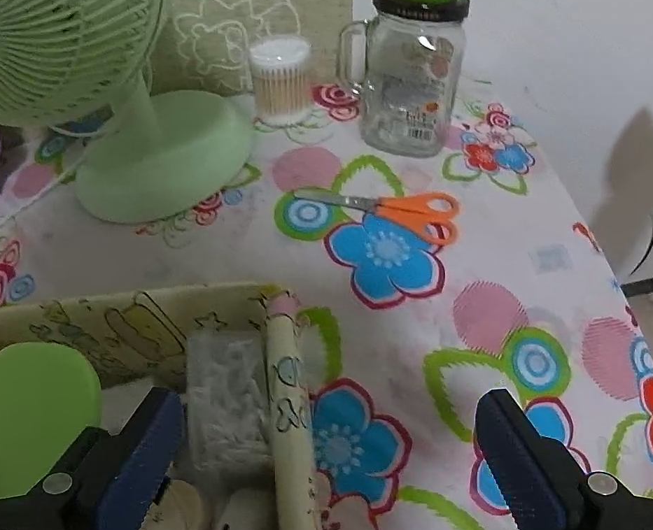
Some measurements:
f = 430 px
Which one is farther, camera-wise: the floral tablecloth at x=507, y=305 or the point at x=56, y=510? The floral tablecloth at x=507, y=305.
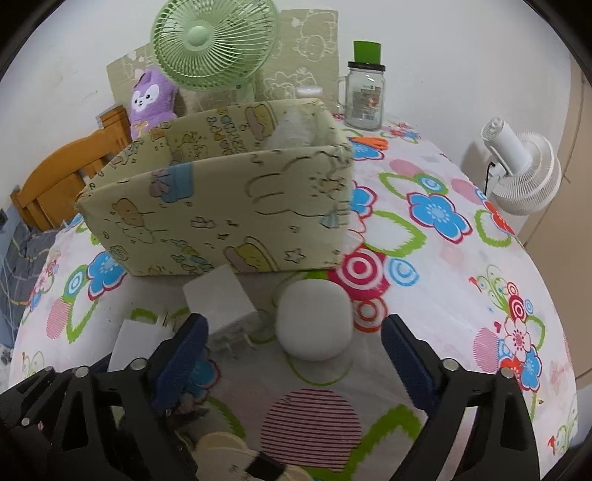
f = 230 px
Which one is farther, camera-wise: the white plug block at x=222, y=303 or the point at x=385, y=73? The point at x=385, y=73.
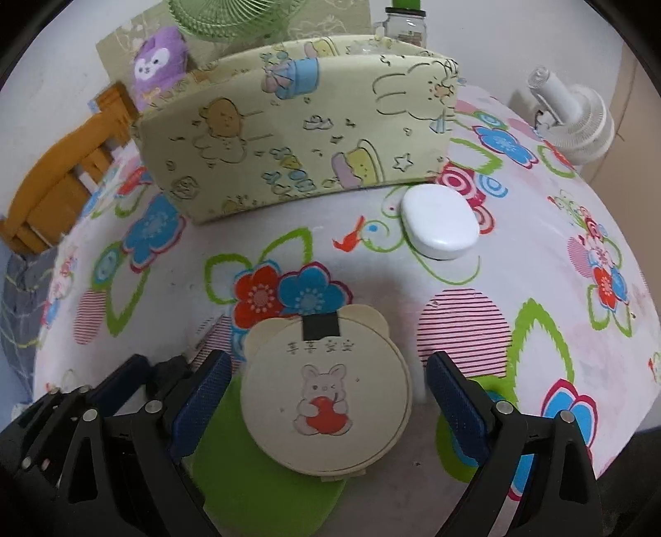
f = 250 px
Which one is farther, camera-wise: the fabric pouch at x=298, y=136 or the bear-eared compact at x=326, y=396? The fabric pouch.
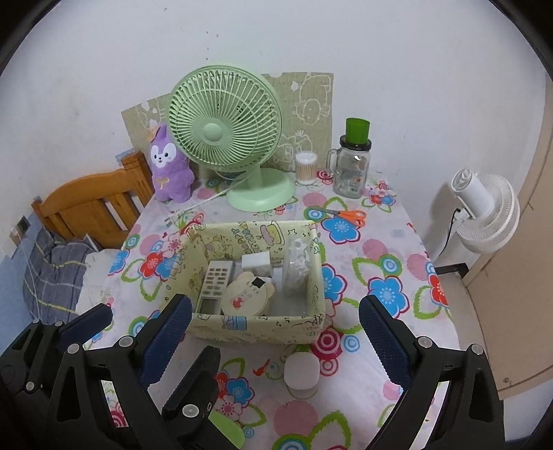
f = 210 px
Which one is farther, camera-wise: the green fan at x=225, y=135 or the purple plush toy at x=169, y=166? The purple plush toy.
